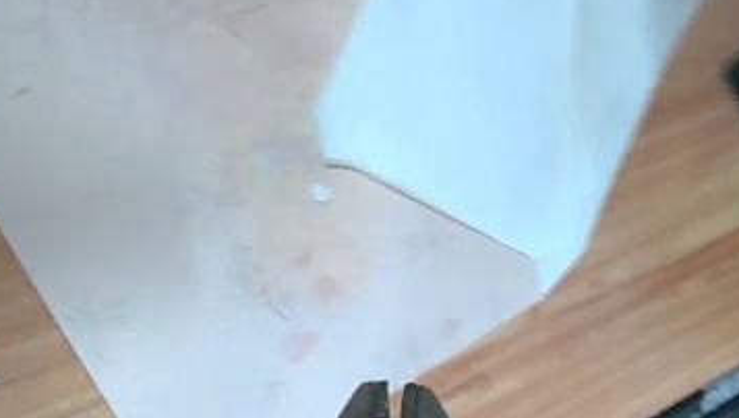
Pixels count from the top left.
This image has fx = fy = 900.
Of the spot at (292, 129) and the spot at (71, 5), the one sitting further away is the spot at (292, 129).
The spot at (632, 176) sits 253mm from the camera.
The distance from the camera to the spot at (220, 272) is 188mm.
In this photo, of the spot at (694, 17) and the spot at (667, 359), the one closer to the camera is the spot at (694, 17).
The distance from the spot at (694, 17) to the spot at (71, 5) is 161mm.
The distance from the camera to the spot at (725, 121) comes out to 266mm.
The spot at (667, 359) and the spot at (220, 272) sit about 184mm from each other.
